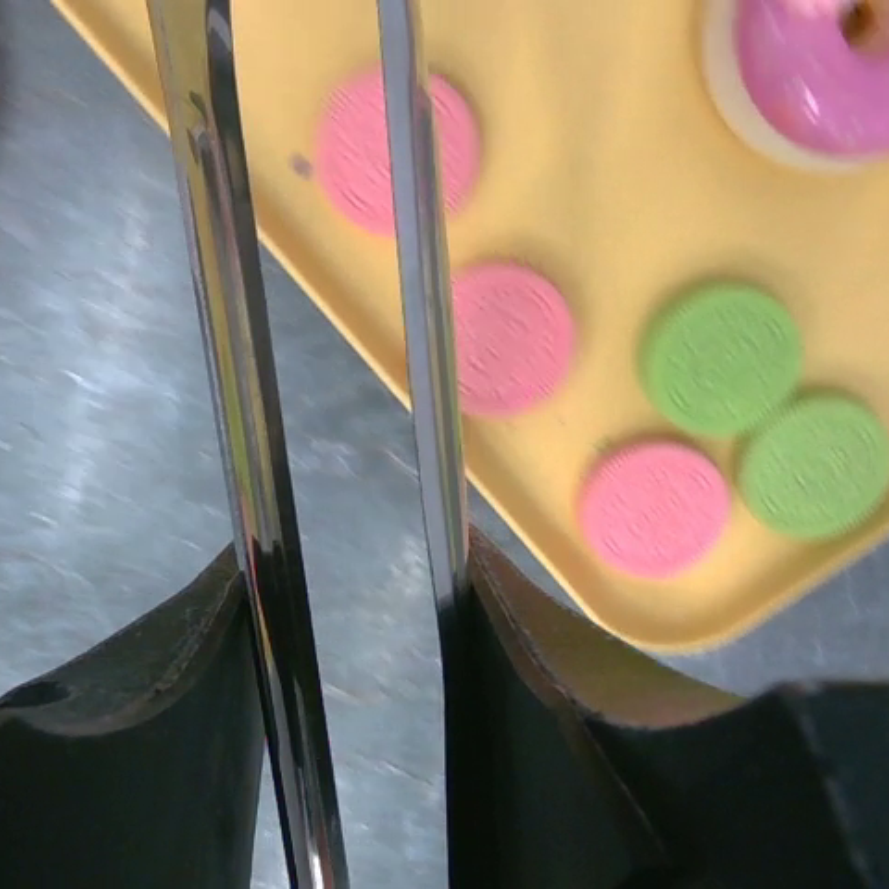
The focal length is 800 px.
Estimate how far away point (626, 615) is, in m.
0.253
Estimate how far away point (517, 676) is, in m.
0.079
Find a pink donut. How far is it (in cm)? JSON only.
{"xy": [830, 97], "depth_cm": 18.5}
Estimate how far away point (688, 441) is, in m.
0.240
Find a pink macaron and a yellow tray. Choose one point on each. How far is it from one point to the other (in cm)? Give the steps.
Pink macaron: at (656, 491), depth ≈ 24.0 cm
Yellow tray: at (623, 199), depth ≈ 22.2 cm
Gap across the image ≈ 8.4 cm
Depth gap = 24.0 - 22.2 = 1.8 cm
Straight-line distance = sqrt(gap across the image^2 + depth gap^2) = sqrt(8.4^2 + 1.8^2) = 8.6 cm
